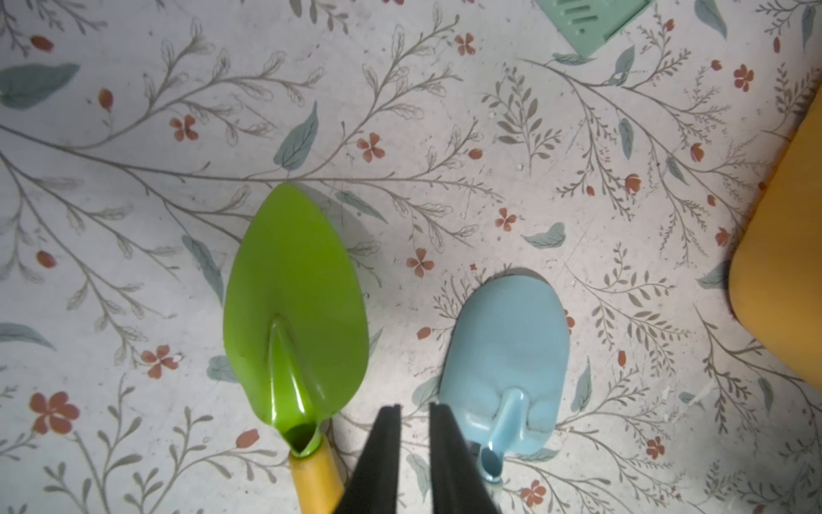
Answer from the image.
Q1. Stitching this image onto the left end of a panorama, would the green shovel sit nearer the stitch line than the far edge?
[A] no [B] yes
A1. [A]

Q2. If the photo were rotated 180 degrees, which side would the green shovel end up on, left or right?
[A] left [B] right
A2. [B]

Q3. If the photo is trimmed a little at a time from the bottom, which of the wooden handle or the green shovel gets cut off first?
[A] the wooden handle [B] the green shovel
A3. [A]

